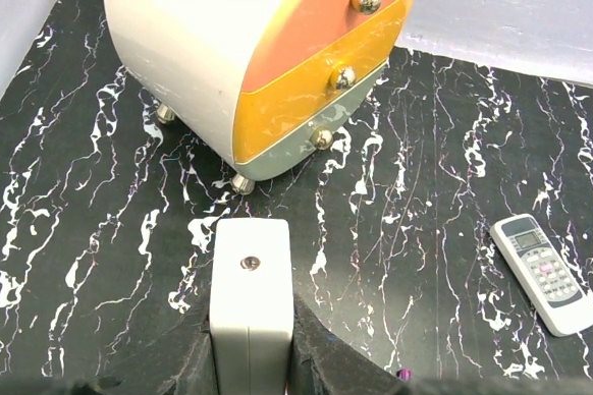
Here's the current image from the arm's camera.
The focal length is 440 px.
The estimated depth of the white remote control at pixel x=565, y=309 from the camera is 44.3 centimetres.
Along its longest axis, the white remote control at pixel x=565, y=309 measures 13.5 centimetres.
